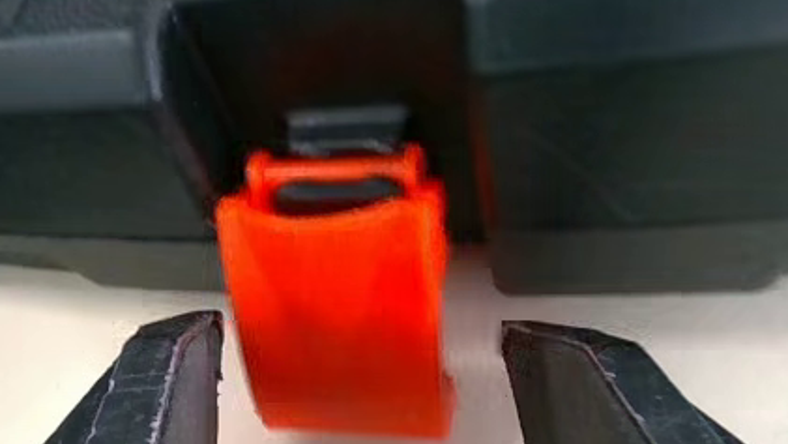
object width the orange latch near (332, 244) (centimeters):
2.7
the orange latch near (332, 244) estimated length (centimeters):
3.9
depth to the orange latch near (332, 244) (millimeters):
91
